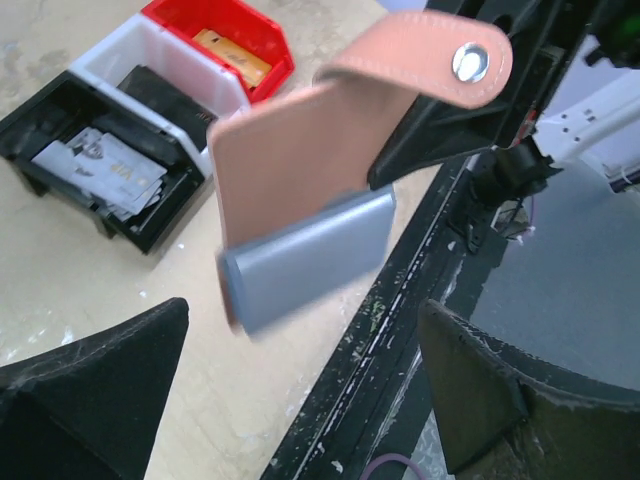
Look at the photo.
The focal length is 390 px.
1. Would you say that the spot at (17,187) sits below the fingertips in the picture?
no
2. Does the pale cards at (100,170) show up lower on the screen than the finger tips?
no
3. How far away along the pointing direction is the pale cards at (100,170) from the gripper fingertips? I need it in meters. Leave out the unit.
0.29
